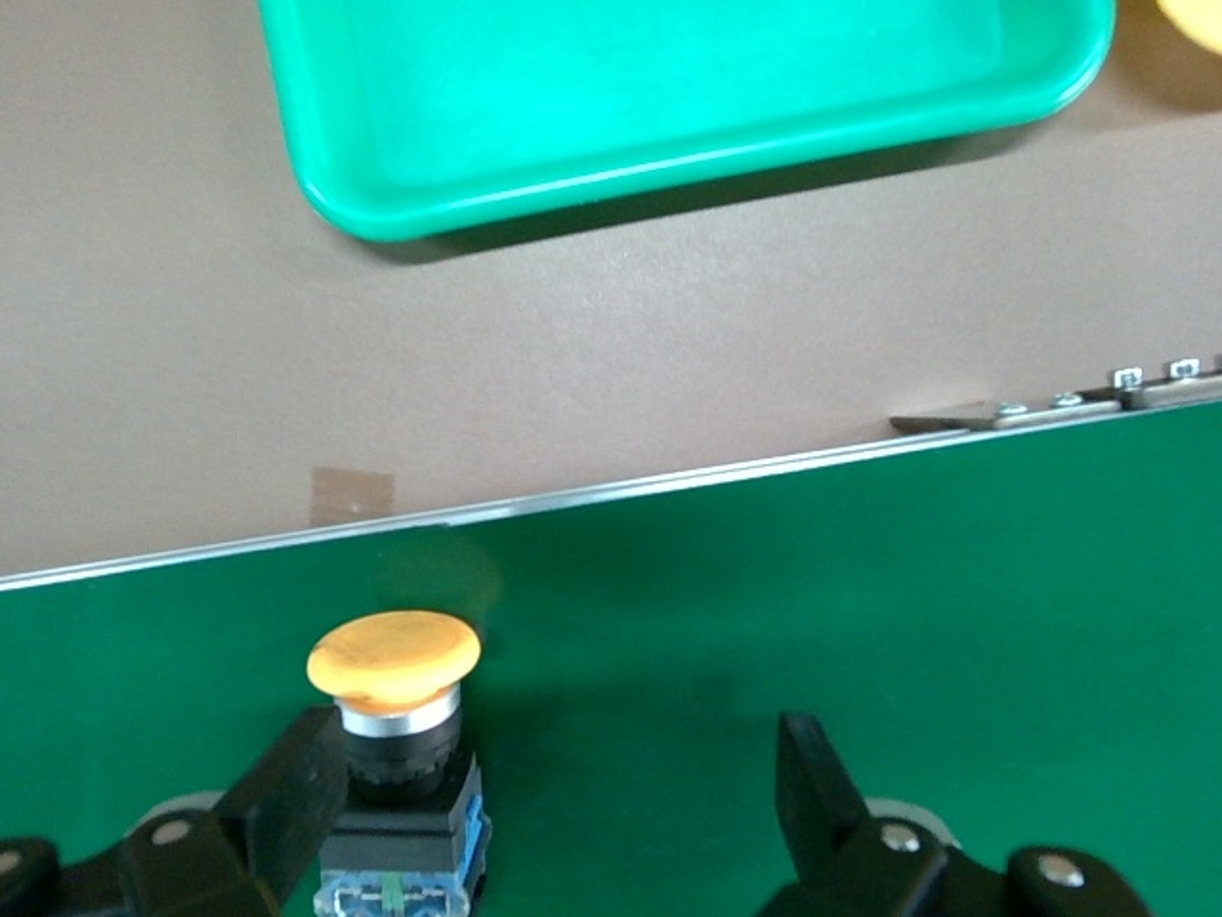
1. Find the distance between the yellow-capped button near (384,663) and the camera. Give it in inches. Write numbers in words.
seven inches
2. What's the spatial distance between the yellow-capped button near (384,663) and the green tray near (440,115) in inches? Write numbers in words.
seven inches
3. Could a parallel gripper set to 2.2 inches close around the yellow-capped button near (384,663)? True or false?
true
